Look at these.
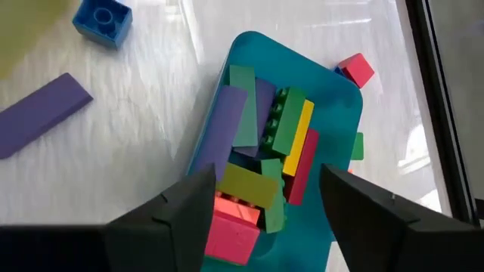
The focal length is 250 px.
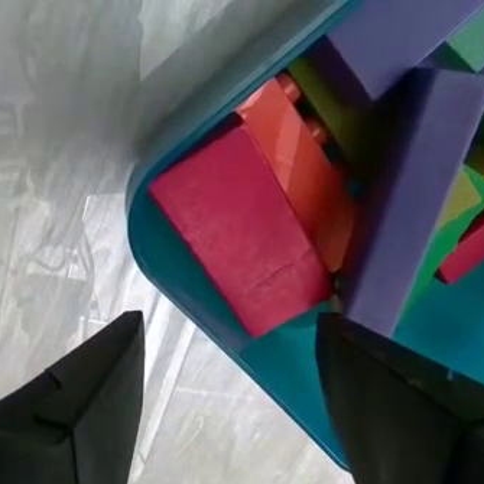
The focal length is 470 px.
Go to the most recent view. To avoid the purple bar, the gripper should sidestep left.
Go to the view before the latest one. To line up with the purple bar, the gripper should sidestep left.
